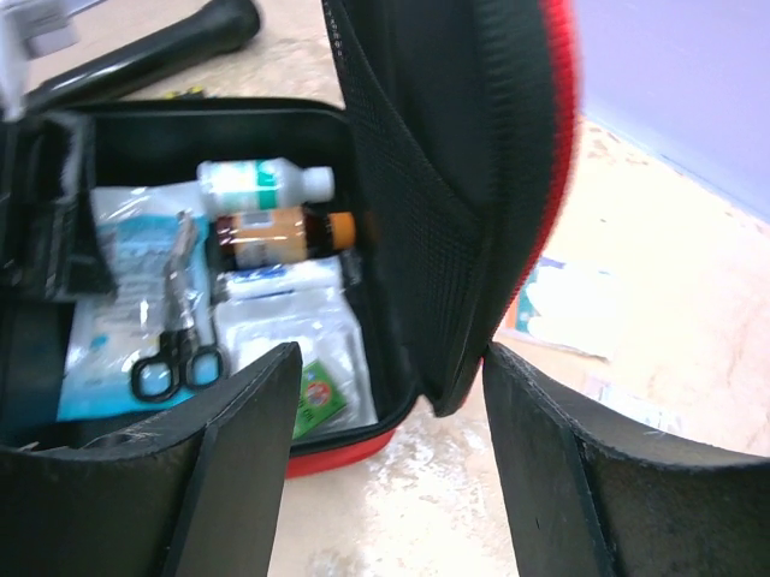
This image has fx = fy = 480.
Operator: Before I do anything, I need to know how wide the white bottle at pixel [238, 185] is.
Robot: Roughly 3.9 cm
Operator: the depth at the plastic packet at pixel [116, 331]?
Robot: Roughly 31.0 cm
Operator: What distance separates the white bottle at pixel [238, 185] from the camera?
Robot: Roughly 35.2 cm
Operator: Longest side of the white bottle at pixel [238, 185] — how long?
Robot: Roughly 9.8 cm
